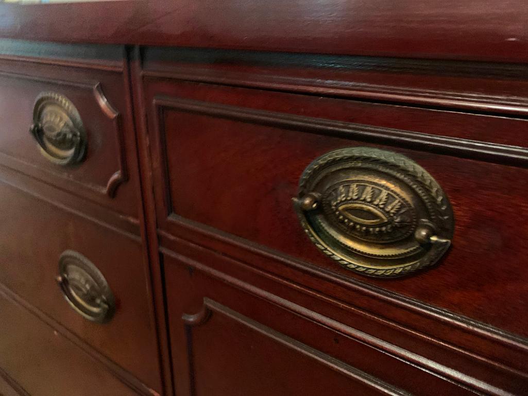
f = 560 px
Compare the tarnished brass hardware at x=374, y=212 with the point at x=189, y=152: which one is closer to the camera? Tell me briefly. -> The tarnished brass hardware at x=374, y=212 sits closer.
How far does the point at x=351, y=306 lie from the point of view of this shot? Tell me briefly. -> Around 0.28 m.
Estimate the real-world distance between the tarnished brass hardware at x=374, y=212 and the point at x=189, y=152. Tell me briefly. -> Roughly 0.11 m.
